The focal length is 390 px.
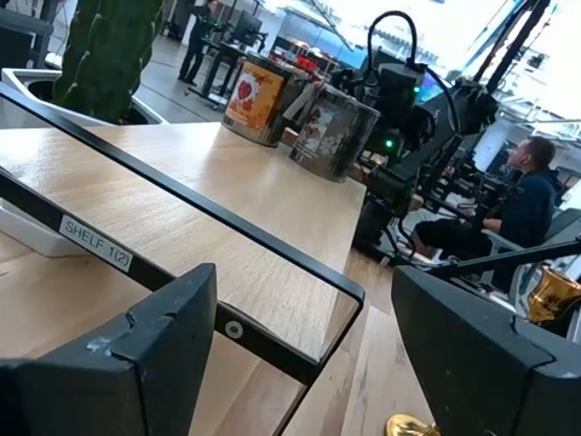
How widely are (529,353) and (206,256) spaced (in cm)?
14.1

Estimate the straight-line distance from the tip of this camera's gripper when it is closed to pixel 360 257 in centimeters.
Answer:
63.0

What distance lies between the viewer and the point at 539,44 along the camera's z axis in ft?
9.800

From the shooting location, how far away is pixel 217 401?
295mm

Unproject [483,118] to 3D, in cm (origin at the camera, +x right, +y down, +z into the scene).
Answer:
(37.3, -19.3, 77.5)

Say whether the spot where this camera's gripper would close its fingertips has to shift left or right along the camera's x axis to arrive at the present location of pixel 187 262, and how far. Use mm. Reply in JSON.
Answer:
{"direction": "left", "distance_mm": 50}

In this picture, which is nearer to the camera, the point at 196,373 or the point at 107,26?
the point at 196,373

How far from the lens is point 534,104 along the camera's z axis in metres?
3.071

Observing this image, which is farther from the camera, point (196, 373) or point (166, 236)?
point (166, 236)

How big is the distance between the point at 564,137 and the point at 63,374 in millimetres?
3739

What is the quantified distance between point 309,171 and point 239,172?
0.148 meters

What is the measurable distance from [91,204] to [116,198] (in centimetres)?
1.6

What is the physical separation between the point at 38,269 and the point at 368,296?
433 mm

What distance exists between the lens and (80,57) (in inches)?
12.29

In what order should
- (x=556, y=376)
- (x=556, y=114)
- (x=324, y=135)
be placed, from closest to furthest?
(x=556, y=376) < (x=324, y=135) < (x=556, y=114)

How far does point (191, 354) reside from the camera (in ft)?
0.264

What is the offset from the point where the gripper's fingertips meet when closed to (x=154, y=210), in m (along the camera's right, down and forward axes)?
(-0.074, -0.024, 0.087)

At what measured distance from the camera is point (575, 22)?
2.911 m

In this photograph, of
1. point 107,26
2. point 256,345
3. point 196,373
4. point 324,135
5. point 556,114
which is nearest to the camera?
point 196,373

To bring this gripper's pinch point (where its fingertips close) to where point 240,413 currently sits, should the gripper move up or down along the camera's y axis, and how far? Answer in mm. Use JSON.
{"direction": "down", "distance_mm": 129}

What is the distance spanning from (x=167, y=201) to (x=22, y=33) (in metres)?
3.107

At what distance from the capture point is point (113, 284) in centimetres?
35.8

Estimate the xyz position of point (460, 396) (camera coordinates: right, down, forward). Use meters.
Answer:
(0.033, 0.035, 0.077)

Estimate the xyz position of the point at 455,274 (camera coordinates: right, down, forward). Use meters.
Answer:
(0.287, 0.098, 0.695)

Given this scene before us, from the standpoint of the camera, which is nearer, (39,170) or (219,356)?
(39,170)

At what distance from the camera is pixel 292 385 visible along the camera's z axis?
34.6cm

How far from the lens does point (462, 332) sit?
7.6 centimetres
